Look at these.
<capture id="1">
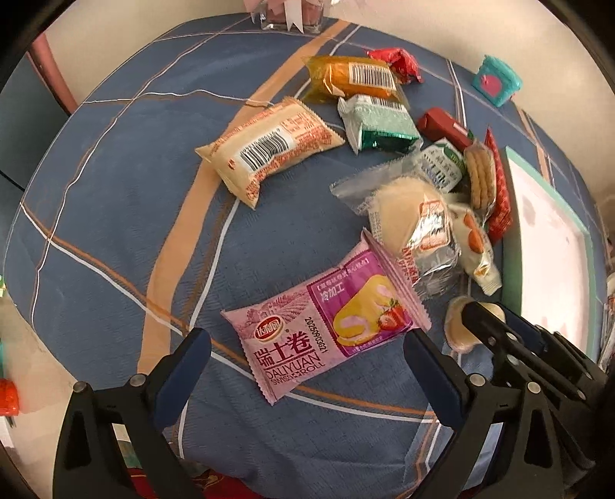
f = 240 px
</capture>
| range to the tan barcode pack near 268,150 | 14cm |
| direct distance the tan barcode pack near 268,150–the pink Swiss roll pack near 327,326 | 11cm |
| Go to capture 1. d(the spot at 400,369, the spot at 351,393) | 4cm |
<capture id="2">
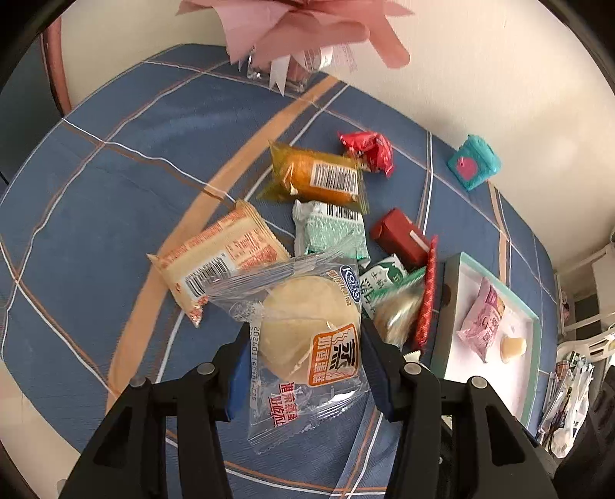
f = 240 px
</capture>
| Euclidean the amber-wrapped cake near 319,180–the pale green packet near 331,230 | 5cm |
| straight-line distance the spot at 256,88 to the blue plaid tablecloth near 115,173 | 25cm |
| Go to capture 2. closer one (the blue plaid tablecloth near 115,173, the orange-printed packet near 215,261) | the orange-printed packet |
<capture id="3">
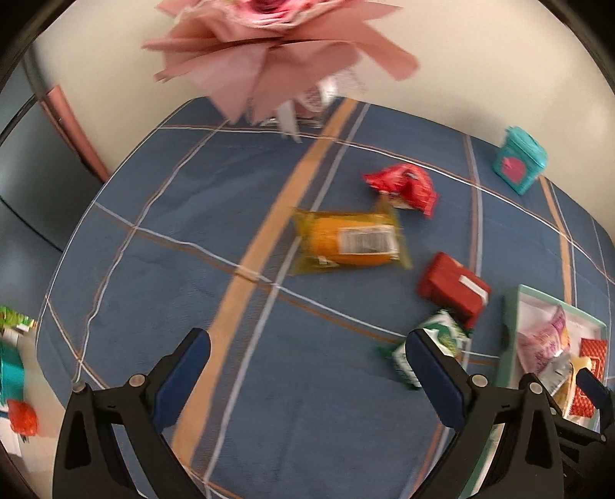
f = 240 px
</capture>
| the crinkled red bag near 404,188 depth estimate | 22cm |
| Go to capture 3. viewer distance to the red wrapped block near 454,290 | 18cm |
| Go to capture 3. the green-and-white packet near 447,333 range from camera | 17cm |
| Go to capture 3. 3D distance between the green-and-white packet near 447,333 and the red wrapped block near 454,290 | 4cm |
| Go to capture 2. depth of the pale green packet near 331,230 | 21cm |
